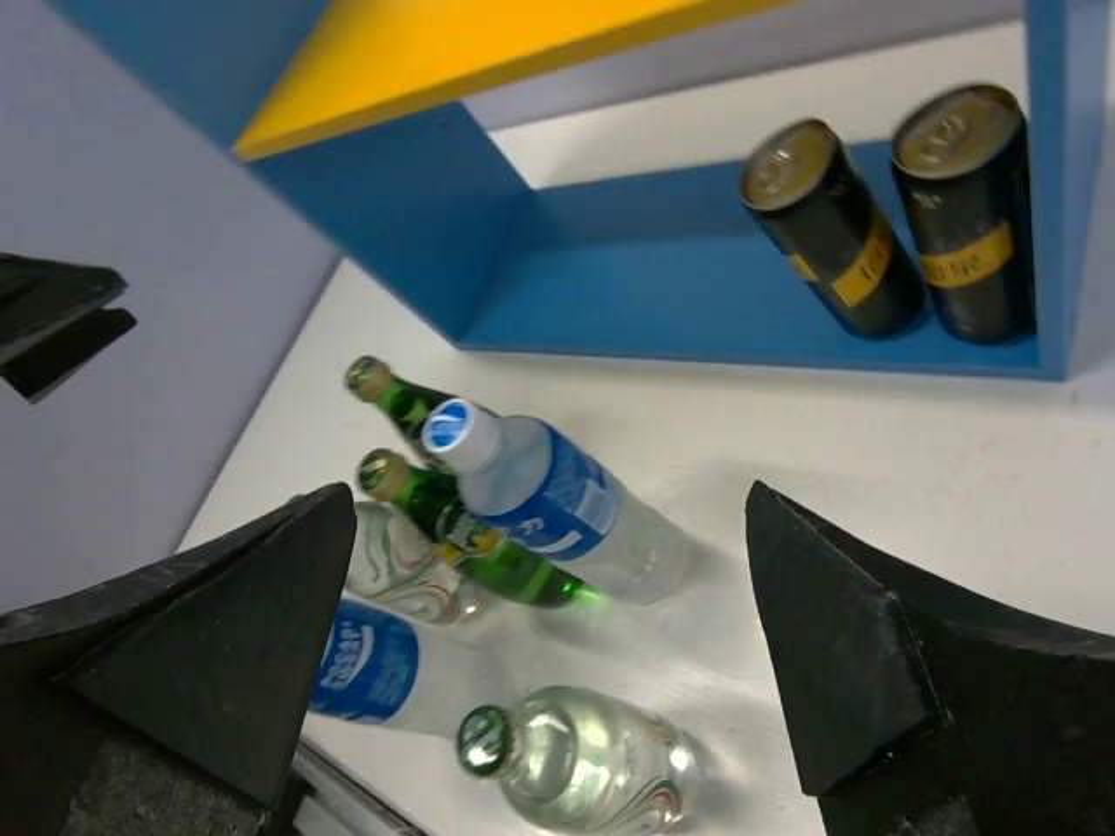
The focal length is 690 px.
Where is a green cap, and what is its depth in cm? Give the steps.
Location: (485, 730)
Edge pixels: (457, 741), (511, 741)
Size in the image = 511 - 457 = 54 px
True size ~ 2.3 cm
Depth = focal length * true size / size in the image = 690 * 2.3 / 54 = 29.4 cm
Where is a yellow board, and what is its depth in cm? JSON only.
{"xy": [380, 60], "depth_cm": 40.1}
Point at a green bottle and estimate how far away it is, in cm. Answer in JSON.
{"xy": [493, 561], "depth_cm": 42.4}
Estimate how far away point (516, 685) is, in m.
0.473
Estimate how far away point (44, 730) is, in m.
0.064
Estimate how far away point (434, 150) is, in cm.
63.8
